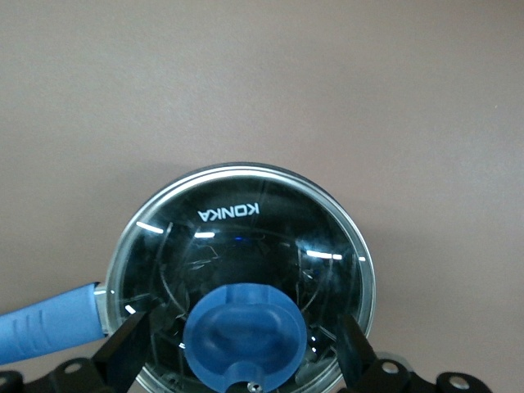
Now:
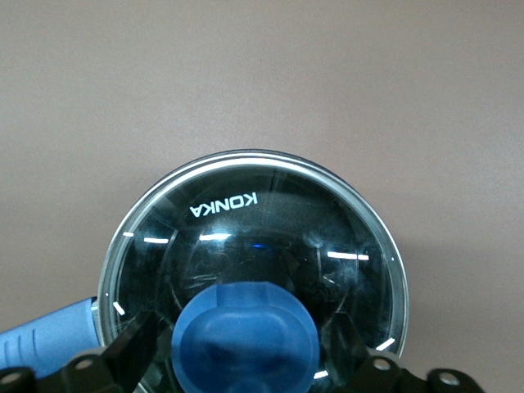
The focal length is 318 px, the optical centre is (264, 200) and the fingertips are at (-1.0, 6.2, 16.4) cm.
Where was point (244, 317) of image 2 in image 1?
[245, 312]
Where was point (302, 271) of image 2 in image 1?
[286, 267]
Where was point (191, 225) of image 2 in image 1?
[198, 227]
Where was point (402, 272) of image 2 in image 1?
[371, 270]
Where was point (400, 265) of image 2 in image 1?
[370, 264]
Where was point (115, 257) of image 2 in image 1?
[124, 251]
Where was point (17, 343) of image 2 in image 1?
[25, 322]
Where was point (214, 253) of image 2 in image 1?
[216, 253]
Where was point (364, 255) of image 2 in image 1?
[338, 254]
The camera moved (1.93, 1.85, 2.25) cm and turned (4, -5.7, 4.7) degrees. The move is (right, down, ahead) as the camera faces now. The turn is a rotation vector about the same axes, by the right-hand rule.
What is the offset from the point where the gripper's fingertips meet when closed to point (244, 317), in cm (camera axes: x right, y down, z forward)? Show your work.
Same point in image 1: (245, 312)
Lens distortion: small
Without the rotation = (245, 312) rotated by (-4, 5.7, -4.7) degrees = (287, 338)
Parallax in x = 287 - 244 = 43 px
Pixels from centre = 287 - 264 = 23 px
Depth = (focal length * move right - pixels from centre * move ahead) / parallax = (318 * 1.93 - 23 * 2.25) / 43 = (613.74 - 51.75) / 43 = 561.99 / 43 = 13.1 cm
Right of the camera = (x - centre x) * depth / focal length = (244 - 264) * 13.1 / 318 = -0.8 cm
Down from the camera = (y - centre y) * depth / focal length = (317 - 200) * 13.1 / 318 = 4.8 cm
Offset = (right, down, depth) - fingertips = (-0.8, 4.8, 13.1) - (-1.0, 6.2, 16.4) = (0.2, -1.4, -3.3) cm
Between the fingers? maybe
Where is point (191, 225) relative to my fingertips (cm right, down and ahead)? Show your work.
Same point in image 1: (198, 227)
Lens distortion: small
Without the rotation = (198, 227) rotated by (-4, 5.7, -4.7) degrees = (233, 253)
Parallax in x = 233 - 191 = 42 px
Pixels from centre = 233 - 264 = -31 px
Depth = (focal length * move right - pixels from centre * move ahead) / parallax = (318 * 1.93 - (-31) * 2.25) / 42 = (613.74 - (-69.75)) / 42 = 683.49 / 42 = 16.3 cm
Right of the camera = (x - centre x) * depth / focal length = (191 - 264) * 16.3 / 318 = -3.7 cm
Down from the camera = (y - centre y) * depth / focal length = (225 - 200) * 16.3 / 318 = 1.3 cm
Offset = (right, down, depth) - fingertips = (-3.7, 1.3, 16.3) - (-1.0, 6.2, 16.4) = (-2.7, -4.9, -0.1) cm
Between the fingers? no
